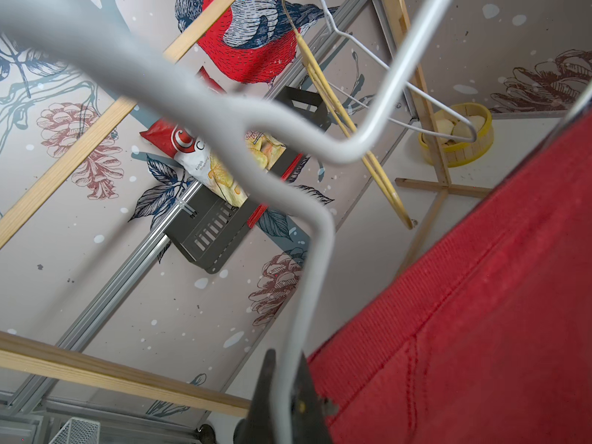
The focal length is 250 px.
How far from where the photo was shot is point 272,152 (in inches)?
18.71

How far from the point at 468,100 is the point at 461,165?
0.826 feet

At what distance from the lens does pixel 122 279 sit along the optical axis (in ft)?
1.529

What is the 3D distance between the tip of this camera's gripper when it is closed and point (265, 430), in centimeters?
3.6

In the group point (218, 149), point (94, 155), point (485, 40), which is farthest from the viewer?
point (485, 40)

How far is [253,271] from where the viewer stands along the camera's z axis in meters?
0.717

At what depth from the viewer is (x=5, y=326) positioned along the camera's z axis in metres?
0.411

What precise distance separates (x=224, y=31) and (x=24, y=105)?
1.247ft

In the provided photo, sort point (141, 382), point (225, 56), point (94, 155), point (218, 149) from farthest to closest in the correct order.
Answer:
point (225, 56) > point (94, 155) > point (141, 382) > point (218, 149)

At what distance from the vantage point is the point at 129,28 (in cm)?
42.0

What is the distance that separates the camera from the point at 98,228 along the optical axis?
0.465 m

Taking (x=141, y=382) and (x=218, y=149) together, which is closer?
(x=218, y=149)

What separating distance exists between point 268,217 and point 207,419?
0.558 metres

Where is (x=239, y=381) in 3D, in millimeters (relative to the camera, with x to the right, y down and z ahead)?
(-160, 415, 692)

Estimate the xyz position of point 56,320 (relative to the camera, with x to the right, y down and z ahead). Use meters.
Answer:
(-0.467, 0.179, 0.454)

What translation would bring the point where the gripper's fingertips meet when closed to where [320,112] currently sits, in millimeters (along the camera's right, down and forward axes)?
(53, -253, 403)

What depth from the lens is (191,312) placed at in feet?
2.081

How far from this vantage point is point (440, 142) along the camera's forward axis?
55.7 centimetres

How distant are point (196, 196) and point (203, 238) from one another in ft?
0.269

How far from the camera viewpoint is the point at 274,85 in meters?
0.580

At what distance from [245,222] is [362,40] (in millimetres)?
636

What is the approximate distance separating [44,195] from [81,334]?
1.348 ft

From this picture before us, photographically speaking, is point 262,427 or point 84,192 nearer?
point 262,427

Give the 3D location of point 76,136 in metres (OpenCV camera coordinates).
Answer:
(-0.393, -0.143, 0.413)

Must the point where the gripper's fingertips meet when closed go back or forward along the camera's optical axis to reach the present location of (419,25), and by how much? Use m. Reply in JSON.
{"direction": "back", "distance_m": 0.031}

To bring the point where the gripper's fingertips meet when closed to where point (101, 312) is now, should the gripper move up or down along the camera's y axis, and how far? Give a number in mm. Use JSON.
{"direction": "down", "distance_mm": 117}

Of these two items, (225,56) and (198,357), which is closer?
(225,56)
